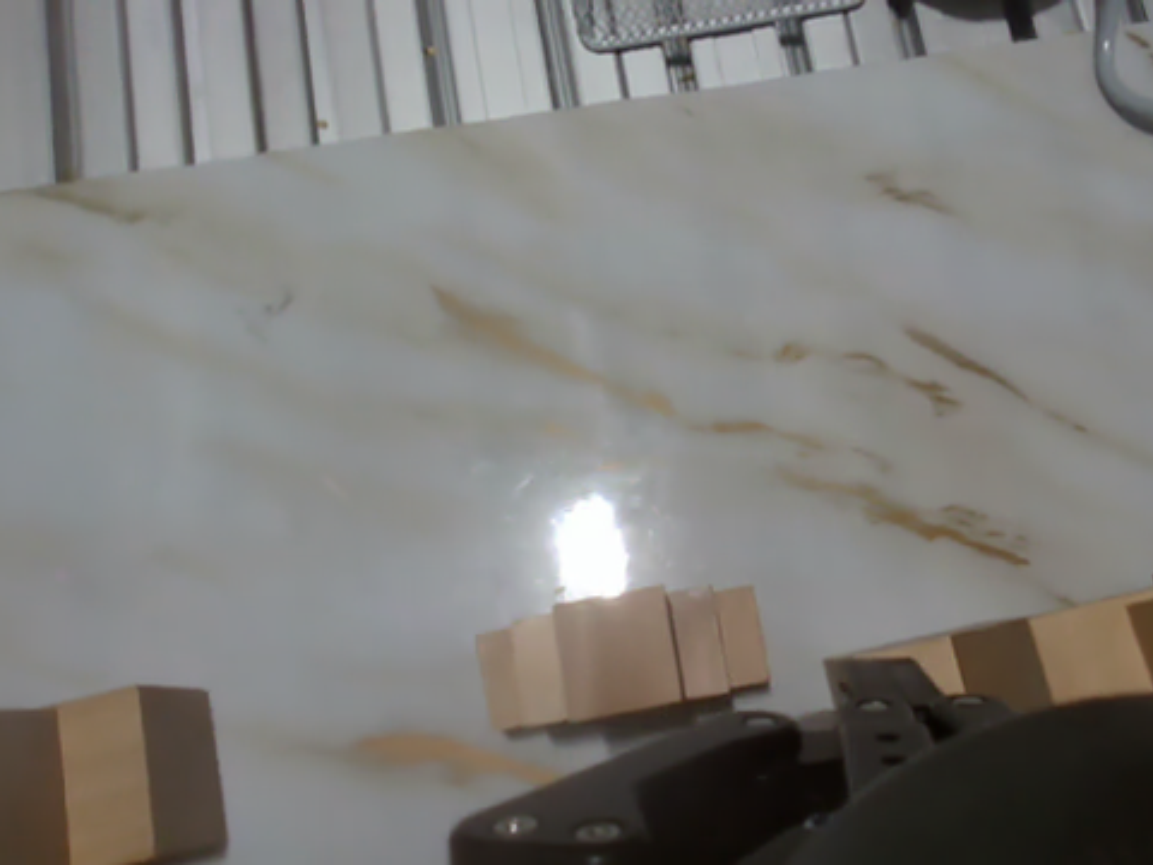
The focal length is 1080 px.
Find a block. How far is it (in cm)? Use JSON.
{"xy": [613, 628], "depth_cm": 27.7}
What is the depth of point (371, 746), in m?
0.353
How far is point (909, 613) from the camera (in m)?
0.370
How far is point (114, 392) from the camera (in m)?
0.376
